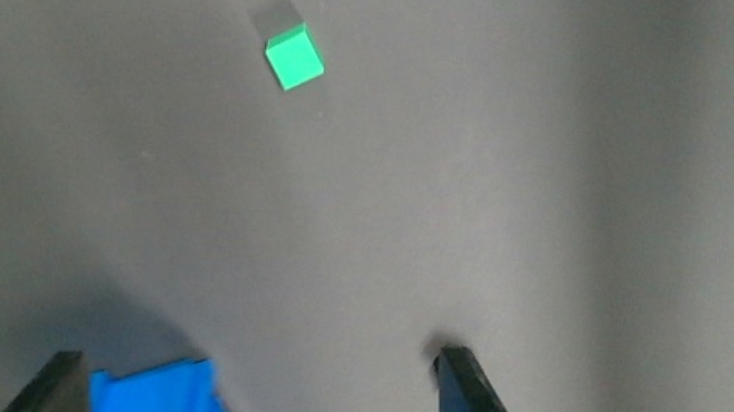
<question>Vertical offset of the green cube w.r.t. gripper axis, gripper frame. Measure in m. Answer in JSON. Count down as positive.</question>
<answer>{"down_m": -0.119}</answer>
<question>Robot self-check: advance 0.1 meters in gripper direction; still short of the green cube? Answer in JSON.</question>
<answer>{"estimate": true}</answer>
